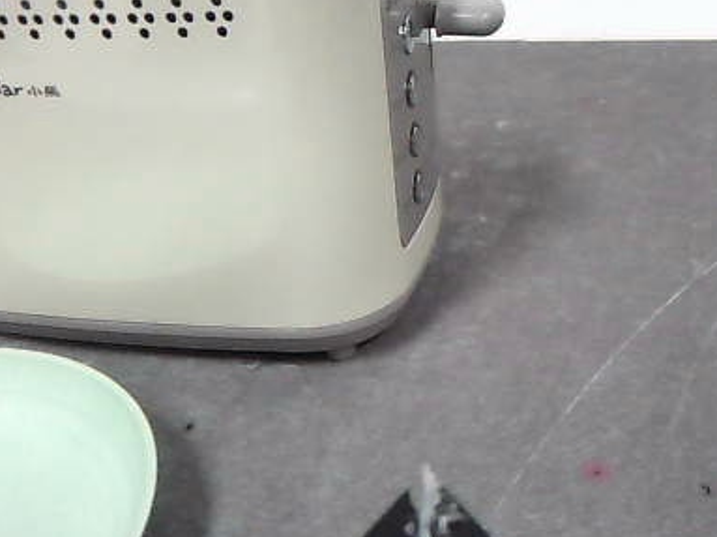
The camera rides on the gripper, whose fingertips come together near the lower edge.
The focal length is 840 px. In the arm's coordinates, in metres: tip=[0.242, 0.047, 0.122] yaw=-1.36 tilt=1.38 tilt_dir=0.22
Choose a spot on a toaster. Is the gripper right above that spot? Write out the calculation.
Toaster: at (118, 122)
Going straight down, the gripper lands: below the picture
Gap right in the picture ≈ -0.108 m
Gap up in the picture ≈ 0.195 m
Picture right, in the arm's axes = (cos(yaw), sin(yaw)) = (cos(-1.36), sin(-1.36)) = (0.209, -0.978)
Picture up, in the arm's axes = (-sin(yaw), cos(yaw)) = (0.978, 0.209)
Move = gap right × picture right + gap up × picture up = -0.108 × (0.209, -0.978) + 0.195 × (0.978, 0.209) = (0.168, 0.146) m
Target = tip + move = (0.242, 0.047) + (0.168, 0.146) = (0.410, 0.193) m
Length of the move = √(0.168² + 0.146²) = 0.223 m
Lined up (within 0.02 m)? 0.223 ≥ 0.02, so no
